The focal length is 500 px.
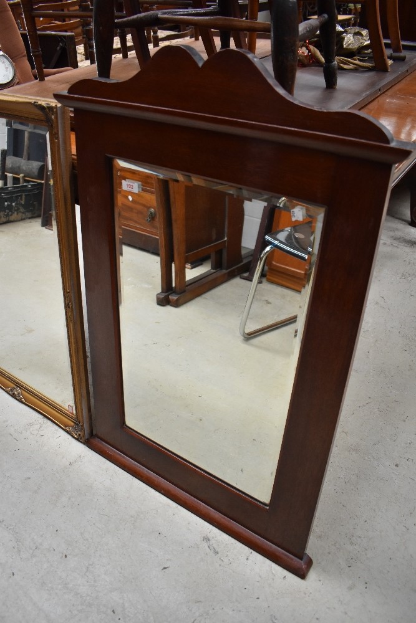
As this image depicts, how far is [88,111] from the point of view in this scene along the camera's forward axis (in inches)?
37.0

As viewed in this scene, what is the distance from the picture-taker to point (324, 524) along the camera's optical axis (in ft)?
3.93

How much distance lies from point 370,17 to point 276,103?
3.70ft

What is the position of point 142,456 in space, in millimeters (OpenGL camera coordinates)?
(-166, -369, -1272)

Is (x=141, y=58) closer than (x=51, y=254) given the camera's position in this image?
No

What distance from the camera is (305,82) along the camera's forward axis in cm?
158

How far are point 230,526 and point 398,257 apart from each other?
6.02ft

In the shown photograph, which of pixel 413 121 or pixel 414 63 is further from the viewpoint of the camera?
pixel 414 63

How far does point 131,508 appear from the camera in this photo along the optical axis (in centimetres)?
121

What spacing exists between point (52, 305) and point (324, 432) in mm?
797

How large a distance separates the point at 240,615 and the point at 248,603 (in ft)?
0.10

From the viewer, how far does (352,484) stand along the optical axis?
51.7 inches

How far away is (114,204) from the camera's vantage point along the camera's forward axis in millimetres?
1004

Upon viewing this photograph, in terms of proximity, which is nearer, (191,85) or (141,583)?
(191,85)

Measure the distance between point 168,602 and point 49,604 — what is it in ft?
0.77

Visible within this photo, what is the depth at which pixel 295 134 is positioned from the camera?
71 cm

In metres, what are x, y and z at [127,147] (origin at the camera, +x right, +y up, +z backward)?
(-0.15, 0.30, -0.93)

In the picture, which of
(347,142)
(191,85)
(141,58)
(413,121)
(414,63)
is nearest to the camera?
(347,142)

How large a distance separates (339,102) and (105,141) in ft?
2.33

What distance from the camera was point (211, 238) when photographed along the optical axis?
1124 mm

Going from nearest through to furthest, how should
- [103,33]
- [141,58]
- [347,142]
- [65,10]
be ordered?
[347,142] < [103,33] < [141,58] < [65,10]

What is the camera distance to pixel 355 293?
0.78m

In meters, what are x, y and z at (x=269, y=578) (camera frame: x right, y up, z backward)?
(0.13, -0.57, -1.07)
